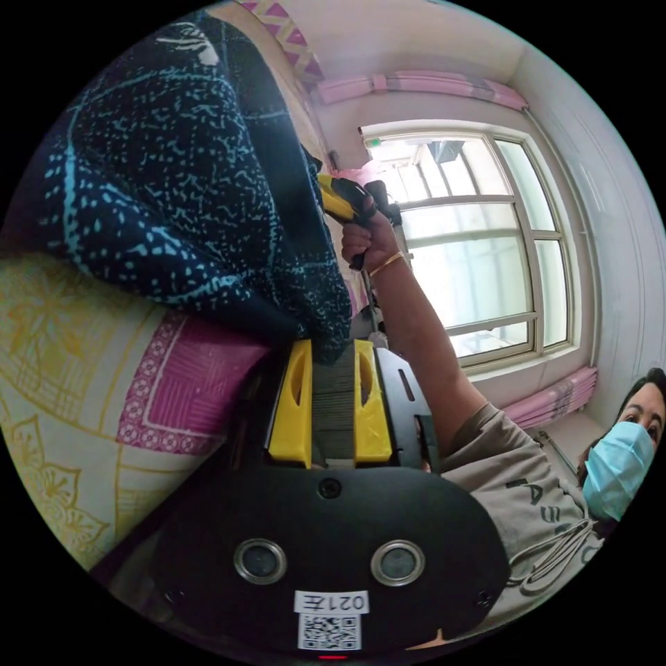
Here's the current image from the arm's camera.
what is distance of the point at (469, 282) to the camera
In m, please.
It's 1.559 m away.
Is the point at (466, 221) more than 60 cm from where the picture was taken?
Yep
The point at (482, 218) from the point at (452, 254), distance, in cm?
About 51.0 cm, straight-line.
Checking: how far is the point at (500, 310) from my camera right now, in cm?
Somewhere near 152.8 cm.
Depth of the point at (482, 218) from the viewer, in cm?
132.7 cm or so.
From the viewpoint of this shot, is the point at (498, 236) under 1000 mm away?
Nope
